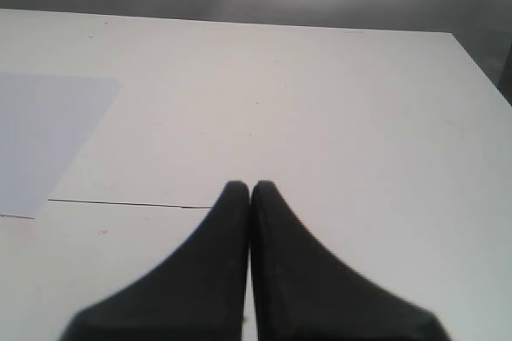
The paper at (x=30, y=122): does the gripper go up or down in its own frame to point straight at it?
down

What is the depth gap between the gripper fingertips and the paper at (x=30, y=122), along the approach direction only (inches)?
12.1in

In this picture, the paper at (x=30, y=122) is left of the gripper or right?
left

